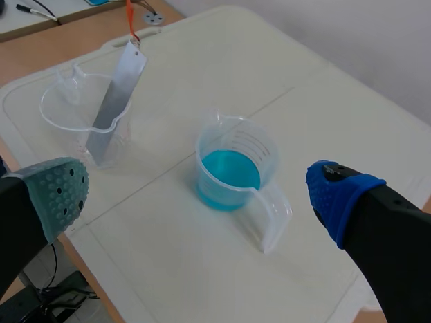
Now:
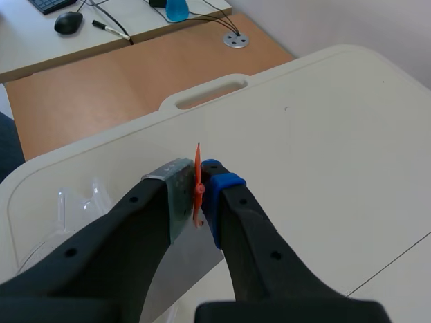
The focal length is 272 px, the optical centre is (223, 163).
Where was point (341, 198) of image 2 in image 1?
[226, 88]
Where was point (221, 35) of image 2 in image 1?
[140, 15]
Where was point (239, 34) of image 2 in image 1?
[155, 14]
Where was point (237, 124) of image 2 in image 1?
[157, 54]
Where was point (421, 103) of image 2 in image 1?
[276, 37]
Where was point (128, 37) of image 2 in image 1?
[55, 18]
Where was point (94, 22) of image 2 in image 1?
[18, 6]
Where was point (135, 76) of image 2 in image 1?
[68, 50]
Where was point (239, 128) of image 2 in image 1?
[158, 56]
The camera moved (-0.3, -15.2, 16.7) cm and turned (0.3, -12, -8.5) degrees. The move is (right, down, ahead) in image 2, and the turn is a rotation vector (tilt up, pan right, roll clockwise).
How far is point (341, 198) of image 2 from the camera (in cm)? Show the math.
Match in image 1: (226, 88)
Lens distortion: small
Corrected for the turn = (226, 88) rotated by (-0.3, 12, 8.5) degrees = (295, 93)
Shift in y = 93 - 198 = -105 px
Pixels from centre = 93 - 163 = -70 px
Depth = (focal length * move down - pixels from centre * move ahead) / shift = (272 * (-15.2) - (-70) * 16.7) / (-105) = (-4134.4 - (-1169)) / (-105) = -2965.4 / (-105) = 28.2 cm
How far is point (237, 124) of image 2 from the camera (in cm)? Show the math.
Match in image 1: (157, 54)
Lens distortion: small
Corrected for the turn = (157, 54) rotated by (-0.3, 12, 8.5) degrees = (231, 54)
Shift in y = 54 - 124 = -70 px
Pixels from centre = 54 - 163 = -109 px
Depth = (focal length * move down - pixels from centre * move ahead) / shift = (272 * (-15.2) - (-109) * 16.7) / (-70) = (-4134.4 - (-1820.3)) / (-70) = -2314.1 / (-70) = 33.1 cm
